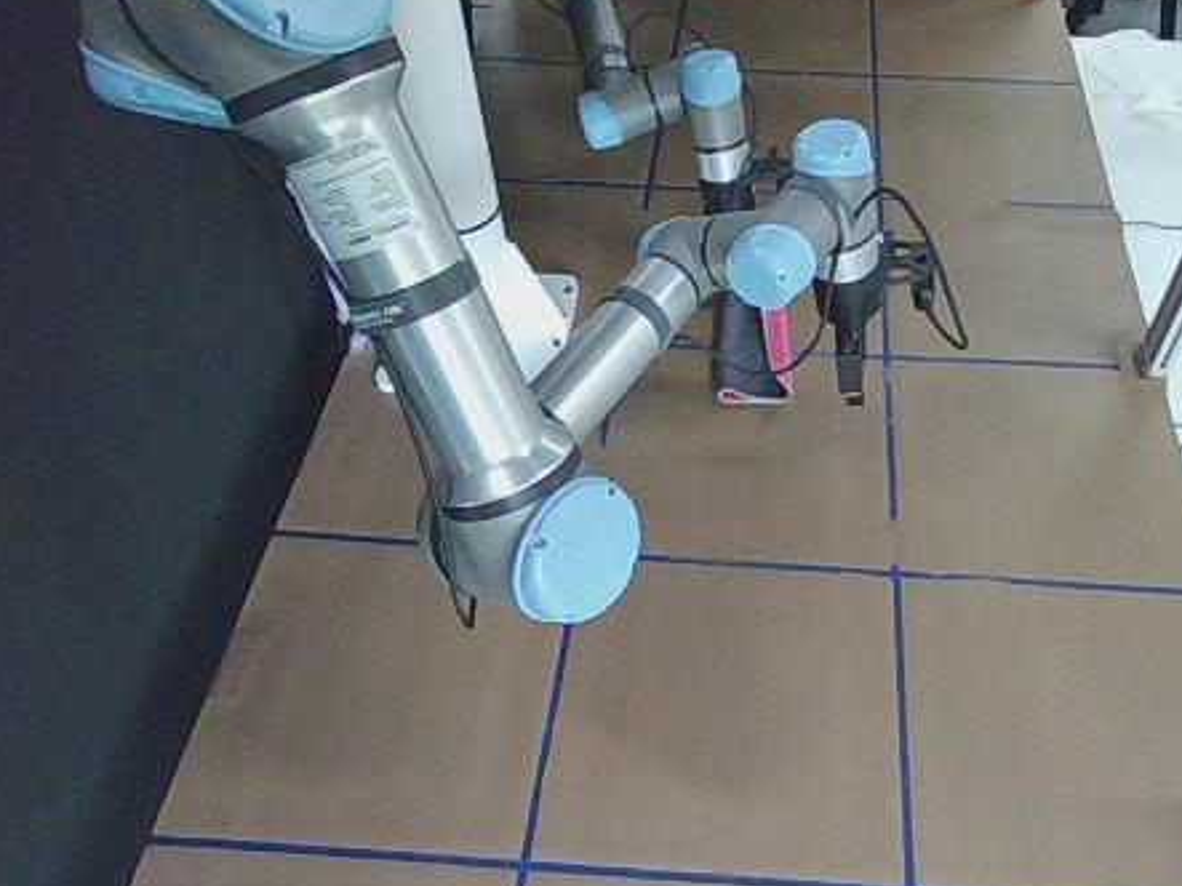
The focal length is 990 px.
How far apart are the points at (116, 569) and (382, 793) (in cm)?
38.5
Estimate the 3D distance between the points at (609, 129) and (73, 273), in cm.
73.4
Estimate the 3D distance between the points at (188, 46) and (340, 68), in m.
0.10
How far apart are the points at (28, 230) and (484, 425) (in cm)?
52.4
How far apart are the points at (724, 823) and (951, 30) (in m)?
1.79
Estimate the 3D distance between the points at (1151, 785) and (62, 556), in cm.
116.1
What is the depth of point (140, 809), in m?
1.17
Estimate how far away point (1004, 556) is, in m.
1.26
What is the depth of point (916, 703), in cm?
113.4
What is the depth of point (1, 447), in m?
0.88
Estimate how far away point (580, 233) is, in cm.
163.7
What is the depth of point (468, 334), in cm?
68.0
